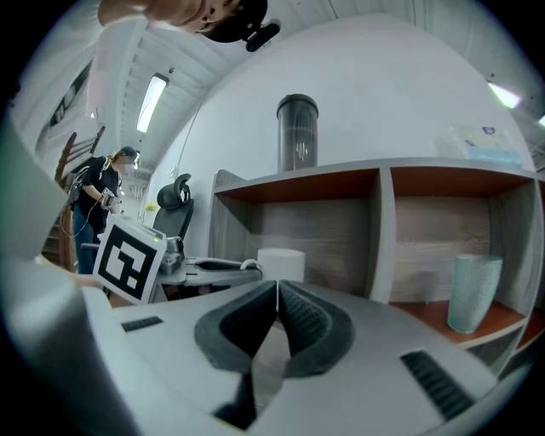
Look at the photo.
In camera coordinates, the point at (255, 269) has a depth of 19.1 centimetres.
In camera coordinates, the cup at (281, 263) has a depth of 18.5 centimetres.
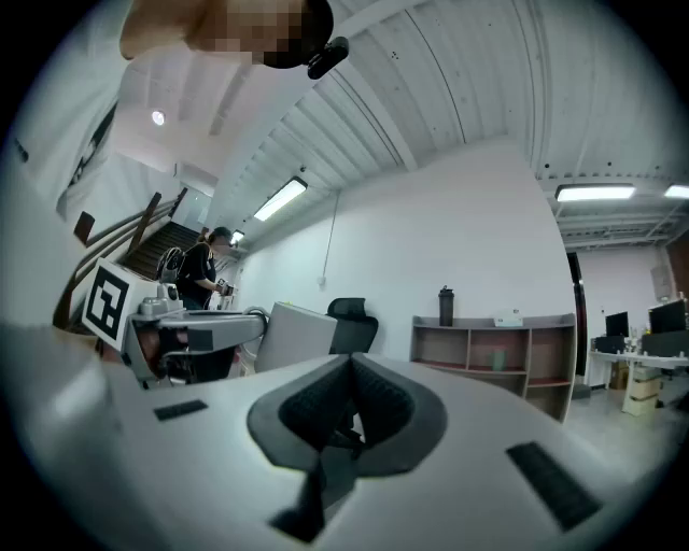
In camera coordinates, the point at (360, 349) has a depth of 104.7 centimetres.
In camera coordinates, the cup at (447, 308) has a depth of 79.9 centimetres.
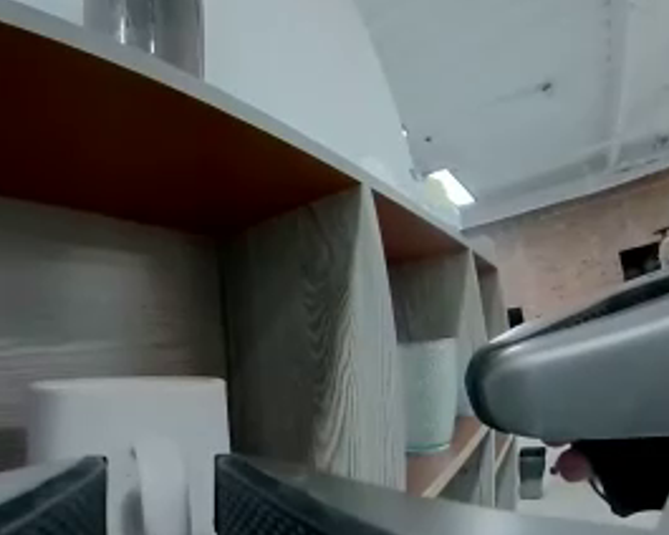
In camera coordinates, the point at (41, 367) has a depth of 15.9 centimetres.
In camera coordinates, the point at (13, 36) has a depth of 7.9 centimetres.
